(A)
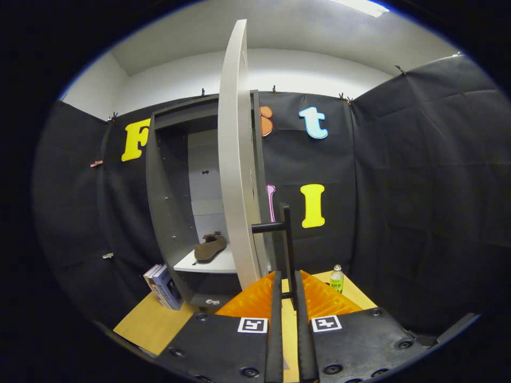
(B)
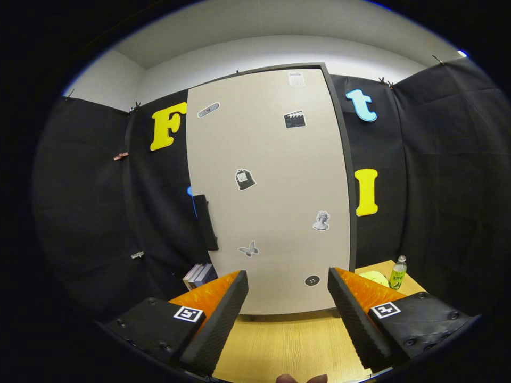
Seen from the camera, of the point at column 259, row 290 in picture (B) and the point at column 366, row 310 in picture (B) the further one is the point at column 259, row 290 in picture (B).
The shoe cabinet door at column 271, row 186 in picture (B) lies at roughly 36.0 centimeters from the camera.
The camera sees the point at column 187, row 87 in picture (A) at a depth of 94.9 centimeters.
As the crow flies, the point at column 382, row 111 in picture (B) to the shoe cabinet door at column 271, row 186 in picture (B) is 105.6 centimeters.
